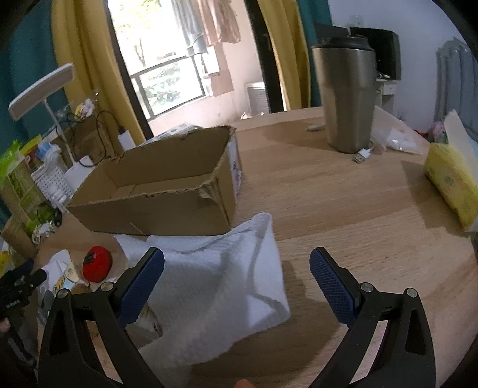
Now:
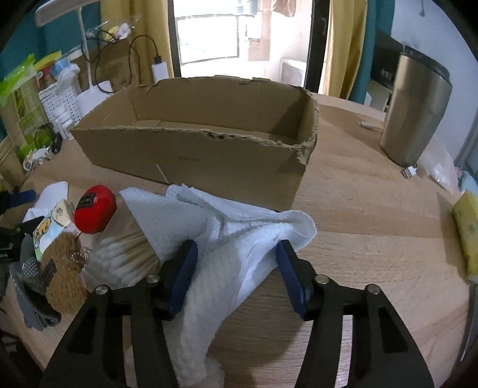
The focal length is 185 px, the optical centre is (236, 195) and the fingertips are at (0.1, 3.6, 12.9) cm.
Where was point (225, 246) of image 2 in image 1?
[178, 274]
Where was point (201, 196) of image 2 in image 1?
[161, 240]
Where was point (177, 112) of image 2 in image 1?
[144, 175]
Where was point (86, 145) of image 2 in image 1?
[81, 217]
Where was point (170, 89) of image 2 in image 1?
[133, 158]
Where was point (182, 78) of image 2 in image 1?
[141, 144]
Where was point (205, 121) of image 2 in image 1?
[167, 177]
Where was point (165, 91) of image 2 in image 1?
[130, 160]
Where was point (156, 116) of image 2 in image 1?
[131, 182]
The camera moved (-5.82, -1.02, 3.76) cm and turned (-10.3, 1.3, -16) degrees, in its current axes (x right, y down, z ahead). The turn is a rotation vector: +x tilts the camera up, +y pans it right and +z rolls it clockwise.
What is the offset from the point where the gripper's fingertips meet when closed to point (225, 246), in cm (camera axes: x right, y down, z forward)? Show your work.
Match in image 1: (178, 274)
Lens distortion: too large to triangulate
Depth ≈ 11.1 cm
Right of the camera ≈ -0.6 cm
Down from the camera ≈ 3.2 cm
Offset = (right, down, depth) - fingertips = (-0.6, 3.2, 11.1) - (0.1, 3.6, 12.9) = (-0.7, -0.4, -1.8) cm
Between the fingers? yes
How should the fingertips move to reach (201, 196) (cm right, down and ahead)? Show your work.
Match in image 1: (161, 240)
Lens distortion: too large to triangulate
Depth ≈ 14.3 cm
Right of the camera = (x - centre x) · depth / focal length = (201 - 236) · 14.3 / 185 = -2.7 cm
Down from the camera = (y - centre y) · depth / focal length = (196 - 195) · 14.3 / 185 = 0.1 cm
Offset = (right, down, depth) - fingertips = (-2.7, 0.1, 14.3) - (0.1, 3.6, 12.9) = (-2.8, -3.5, 1.4) cm
Between the fingers? no
